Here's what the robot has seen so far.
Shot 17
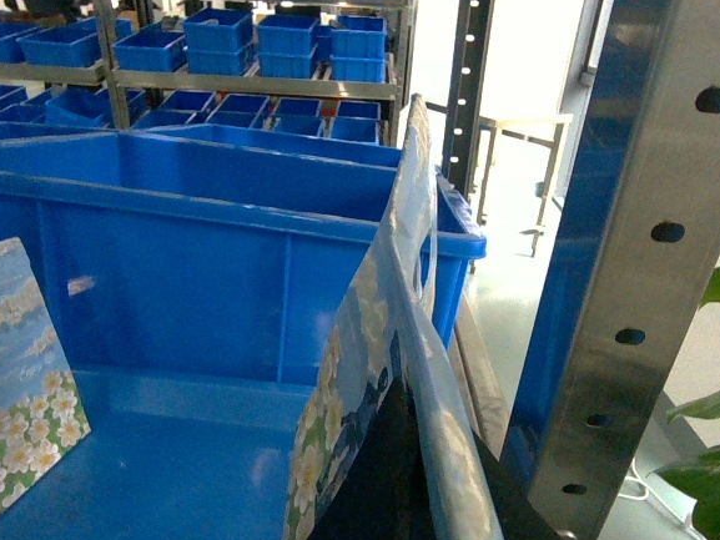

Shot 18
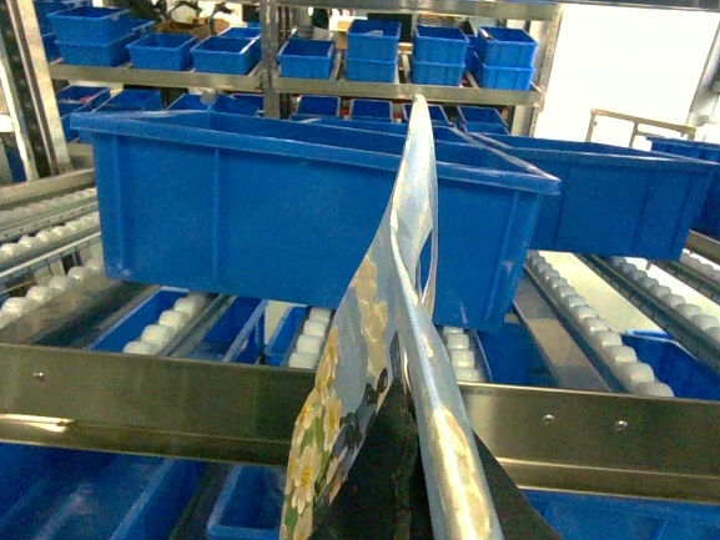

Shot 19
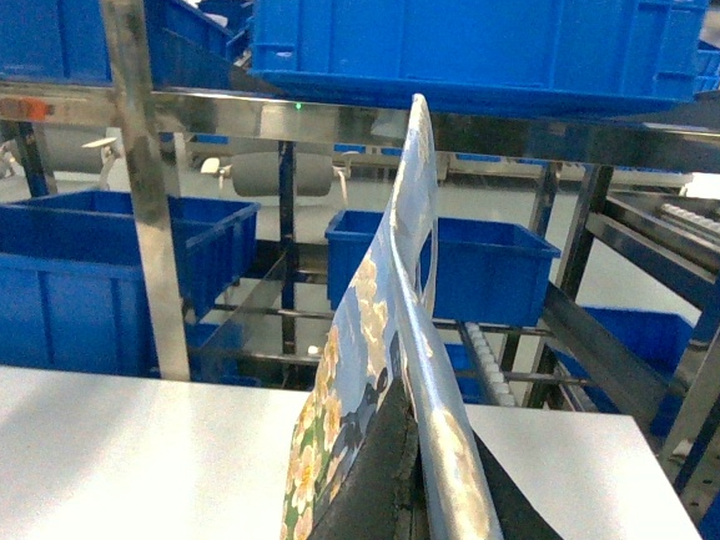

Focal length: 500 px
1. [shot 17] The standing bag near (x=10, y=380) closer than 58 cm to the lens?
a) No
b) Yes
b) Yes
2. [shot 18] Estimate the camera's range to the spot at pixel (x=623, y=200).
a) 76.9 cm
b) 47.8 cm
a) 76.9 cm
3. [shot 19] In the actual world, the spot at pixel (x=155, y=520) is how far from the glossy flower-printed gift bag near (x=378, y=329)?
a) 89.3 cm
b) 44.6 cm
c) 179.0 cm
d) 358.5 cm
b) 44.6 cm
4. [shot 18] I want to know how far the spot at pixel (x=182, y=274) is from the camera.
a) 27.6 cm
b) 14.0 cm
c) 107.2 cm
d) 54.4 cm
d) 54.4 cm
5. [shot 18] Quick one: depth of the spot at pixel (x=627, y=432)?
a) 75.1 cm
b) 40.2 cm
b) 40.2 cm
